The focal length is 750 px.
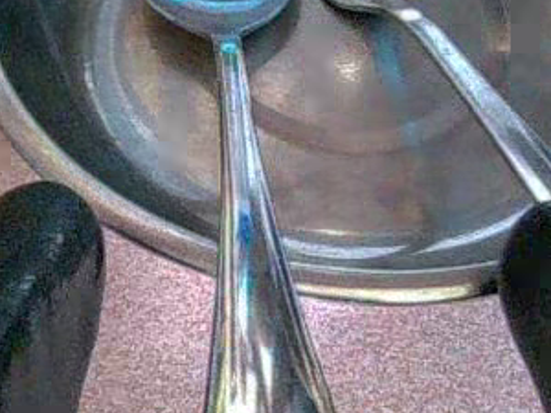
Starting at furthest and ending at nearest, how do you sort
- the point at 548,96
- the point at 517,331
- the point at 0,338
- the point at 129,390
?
the point at 548,96, the point at 129,390, the point at 517,331, the point at 0,338

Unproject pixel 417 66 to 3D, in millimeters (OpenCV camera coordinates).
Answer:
(33, -32, 169)

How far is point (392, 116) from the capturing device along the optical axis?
0.16 m

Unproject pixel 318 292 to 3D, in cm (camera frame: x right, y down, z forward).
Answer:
(0.7, 1.3, 11.4)

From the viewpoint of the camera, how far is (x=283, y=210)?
0.15m

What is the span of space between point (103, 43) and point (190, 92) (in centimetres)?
2.5

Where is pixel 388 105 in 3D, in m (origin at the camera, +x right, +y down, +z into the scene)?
(0.025, -0.022, 0.165)

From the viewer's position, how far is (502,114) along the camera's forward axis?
15.6 cm

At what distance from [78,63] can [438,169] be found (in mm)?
82

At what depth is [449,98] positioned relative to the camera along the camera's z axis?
16.4cm

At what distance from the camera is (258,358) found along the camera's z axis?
3.92 inches

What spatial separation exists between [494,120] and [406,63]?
0.03 m

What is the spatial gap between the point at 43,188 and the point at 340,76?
90mm

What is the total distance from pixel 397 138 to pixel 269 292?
6.6cm

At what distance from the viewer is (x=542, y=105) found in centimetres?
16.5

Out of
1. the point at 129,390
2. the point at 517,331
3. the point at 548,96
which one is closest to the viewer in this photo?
the point at 517,331

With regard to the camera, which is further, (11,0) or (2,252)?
(11,0)

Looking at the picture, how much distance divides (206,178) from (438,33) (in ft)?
0.21

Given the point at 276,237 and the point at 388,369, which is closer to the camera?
the point at 276,237

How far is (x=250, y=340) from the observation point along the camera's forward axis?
10.2 cm

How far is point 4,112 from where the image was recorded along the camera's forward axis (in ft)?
0.43

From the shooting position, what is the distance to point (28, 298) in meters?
0.07

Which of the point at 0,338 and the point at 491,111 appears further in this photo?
the point at 491,111
